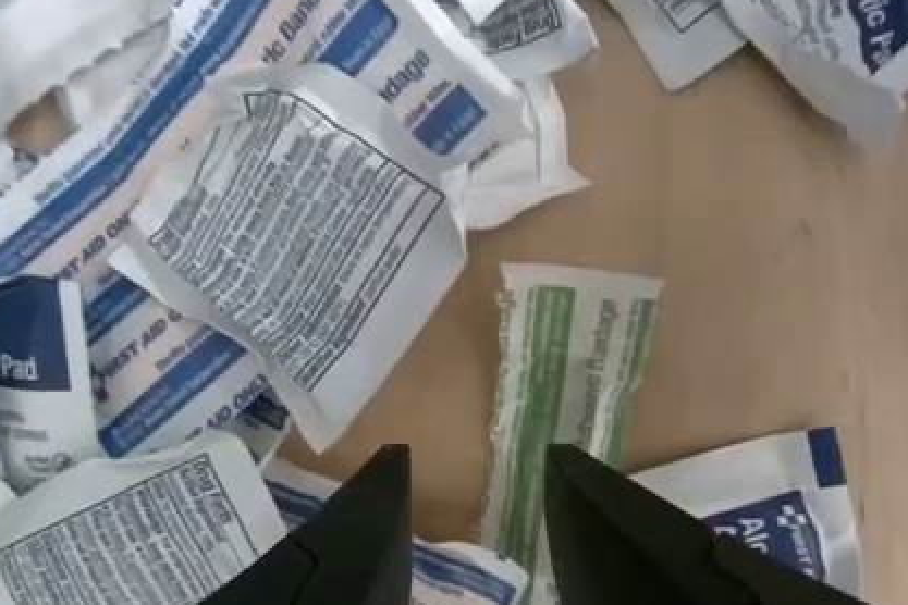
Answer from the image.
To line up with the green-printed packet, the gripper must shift right.
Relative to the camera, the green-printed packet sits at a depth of 12 centimeters.
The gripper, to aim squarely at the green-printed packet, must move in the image up.
